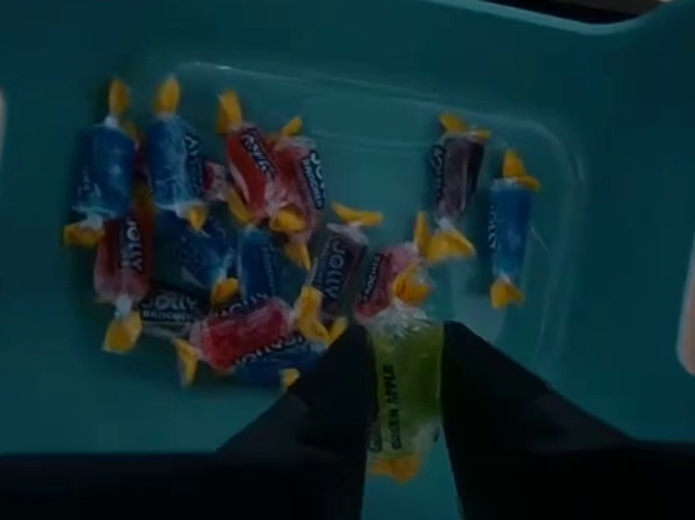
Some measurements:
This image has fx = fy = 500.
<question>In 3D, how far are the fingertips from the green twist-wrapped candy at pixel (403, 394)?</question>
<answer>16 millimetres</answer>
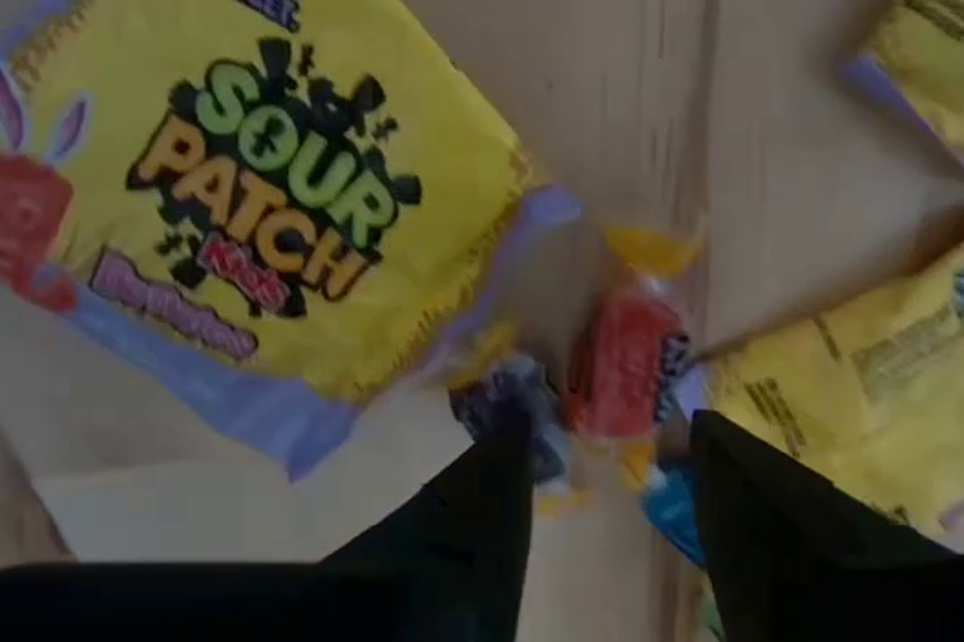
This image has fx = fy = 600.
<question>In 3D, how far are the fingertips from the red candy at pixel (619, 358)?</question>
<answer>14 millimetres</answer>
